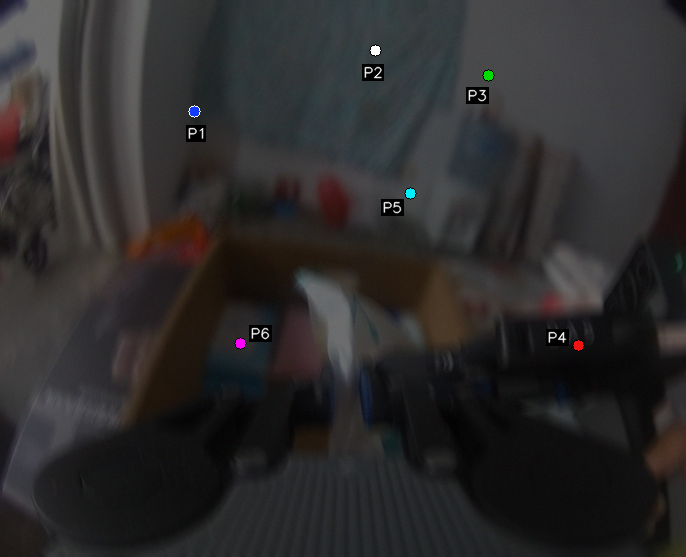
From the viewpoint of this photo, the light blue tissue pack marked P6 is 35 cm away.
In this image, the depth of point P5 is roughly 185 cm.
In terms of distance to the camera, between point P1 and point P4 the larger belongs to point P1.
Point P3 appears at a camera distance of 138 cm.
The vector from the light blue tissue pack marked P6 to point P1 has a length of 172 cm.
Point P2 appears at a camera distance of 134 cm.
